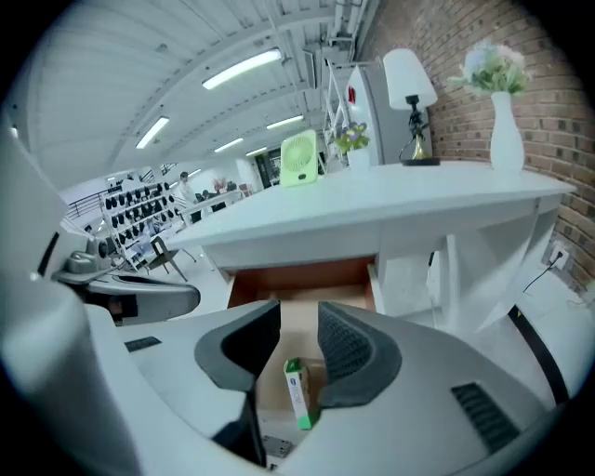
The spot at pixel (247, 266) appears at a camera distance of 10.6in.
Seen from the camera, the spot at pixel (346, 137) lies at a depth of 14.4in.
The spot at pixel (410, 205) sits 4.3in from the camera.
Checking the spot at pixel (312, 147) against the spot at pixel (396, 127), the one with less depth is the spot at pixel (312, 147).
